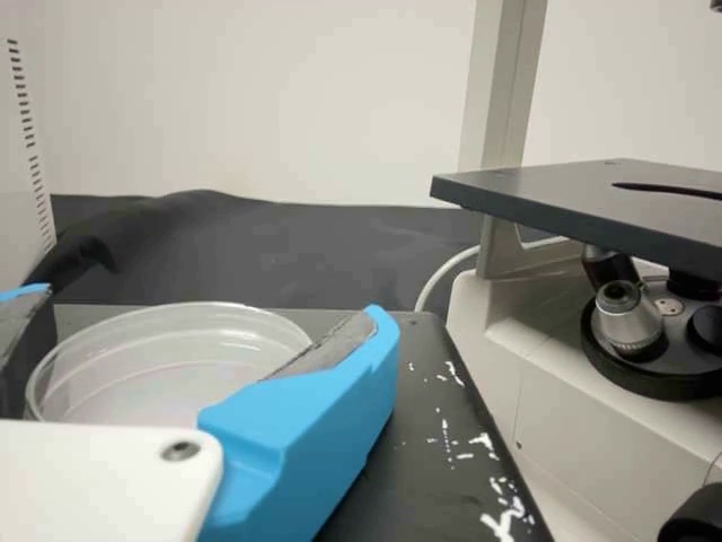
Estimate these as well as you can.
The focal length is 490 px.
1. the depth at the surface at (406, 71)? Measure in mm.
Estimated at 911mm.
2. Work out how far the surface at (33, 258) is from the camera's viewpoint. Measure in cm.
57.2cm, roughly.
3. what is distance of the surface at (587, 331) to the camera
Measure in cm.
About 27.2cm from the camera.
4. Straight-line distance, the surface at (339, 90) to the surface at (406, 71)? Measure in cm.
Around 13.2cm.
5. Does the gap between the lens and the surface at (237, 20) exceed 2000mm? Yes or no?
no
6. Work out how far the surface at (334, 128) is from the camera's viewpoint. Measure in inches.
Depth: 38.1in.
